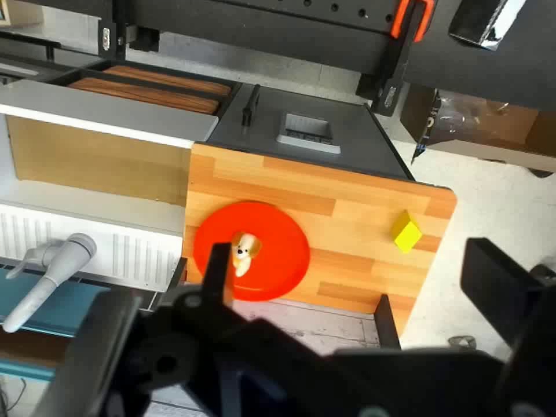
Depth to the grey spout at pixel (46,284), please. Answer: About 48.6cm
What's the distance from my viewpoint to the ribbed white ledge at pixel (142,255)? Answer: About 68.1cm
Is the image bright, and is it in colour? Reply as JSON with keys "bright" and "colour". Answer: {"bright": true, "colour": true}
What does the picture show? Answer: A top-down view of a toy-like kitchen setup with a small dog figure on a round plate, a yellow block on a wooden surface, and a sink with a faucet to the left.
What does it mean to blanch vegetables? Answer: Boil briefly, then cool in ice water
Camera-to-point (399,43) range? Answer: About 56.1cm
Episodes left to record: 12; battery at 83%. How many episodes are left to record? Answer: 12 episodes
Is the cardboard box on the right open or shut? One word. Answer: Open
